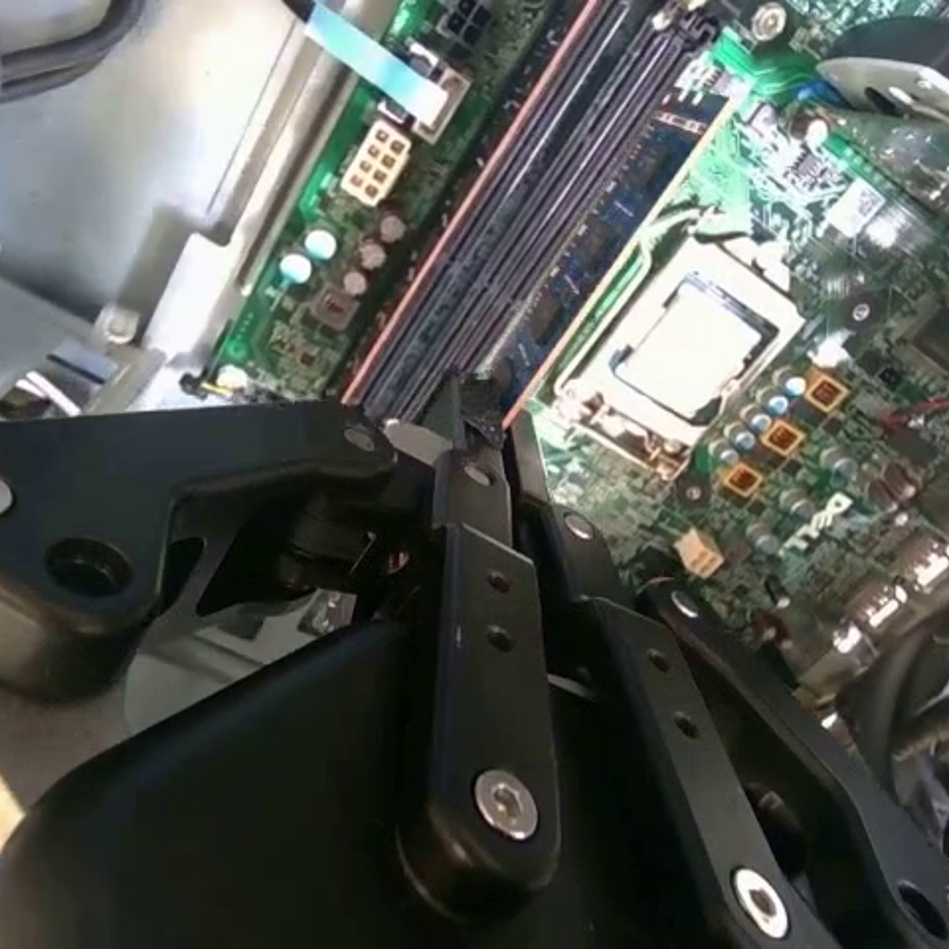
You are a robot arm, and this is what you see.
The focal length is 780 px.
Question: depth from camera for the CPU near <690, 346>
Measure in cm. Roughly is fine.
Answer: 23 centimetres

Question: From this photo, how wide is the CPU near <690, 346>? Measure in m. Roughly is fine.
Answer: 0.04 metres

